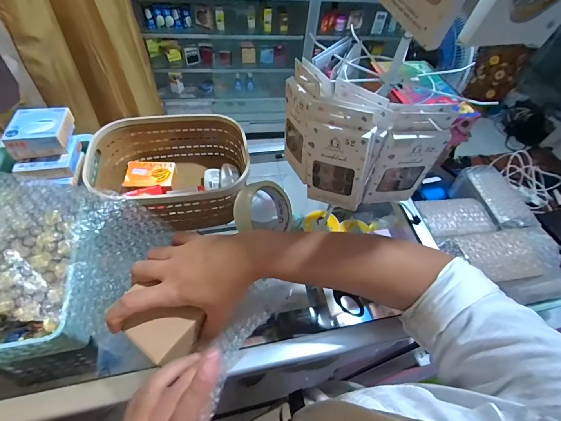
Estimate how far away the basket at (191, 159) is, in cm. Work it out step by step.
Edges: (82, 171), (249, 171)
Physical span ~ 25.9 cm
Span in pixels = 249 - 82 = 167 px
Focal length ~ 300 px
Distance from the camera = focal length * physical span / span in pixels = 300 * 25.9 / 167 = 46.5 cm
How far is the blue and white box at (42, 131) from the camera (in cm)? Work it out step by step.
Edges: (2, 135), (72, 134)
Physical span ~ 9.4 cm
Span in pixels = sqrt((72 - 2)**2 + (135 - 134)**2) = 70 px
Distance from the camera = focal length * physical span / span in pixels = 300 * 9.4 / 70 = 40.3 cm
